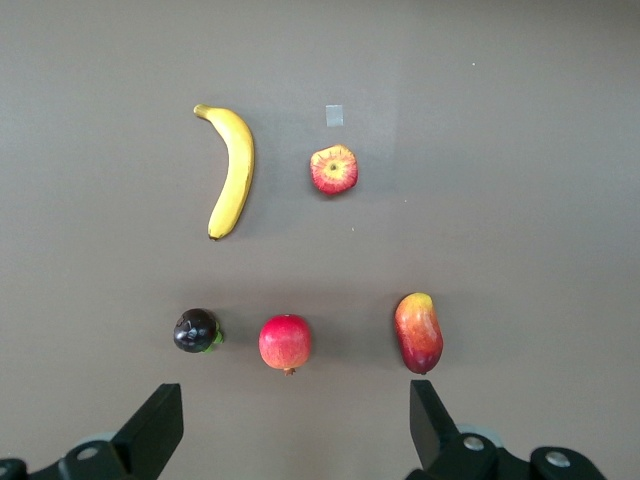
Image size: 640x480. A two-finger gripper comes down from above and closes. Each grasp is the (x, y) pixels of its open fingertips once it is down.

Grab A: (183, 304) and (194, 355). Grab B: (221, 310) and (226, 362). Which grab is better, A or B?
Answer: A

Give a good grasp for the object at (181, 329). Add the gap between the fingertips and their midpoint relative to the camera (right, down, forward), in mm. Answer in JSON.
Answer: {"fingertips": [[176, 311], [219, 345]], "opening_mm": 81, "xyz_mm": [-183, 124, 568]}

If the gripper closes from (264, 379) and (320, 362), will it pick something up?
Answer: No

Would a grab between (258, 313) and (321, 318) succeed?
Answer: No

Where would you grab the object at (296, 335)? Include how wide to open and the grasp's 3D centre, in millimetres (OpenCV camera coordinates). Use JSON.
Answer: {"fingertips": [[254, 336], [316, 346]], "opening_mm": 90, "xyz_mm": [-54, 141, 561]}

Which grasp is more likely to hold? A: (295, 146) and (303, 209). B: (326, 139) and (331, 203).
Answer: B

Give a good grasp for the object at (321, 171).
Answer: [[309, 150], [356, 192]]

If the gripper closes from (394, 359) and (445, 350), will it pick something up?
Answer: Yes

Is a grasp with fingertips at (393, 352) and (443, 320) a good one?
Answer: Yes

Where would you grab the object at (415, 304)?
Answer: [[390, 339], [443, 324]]

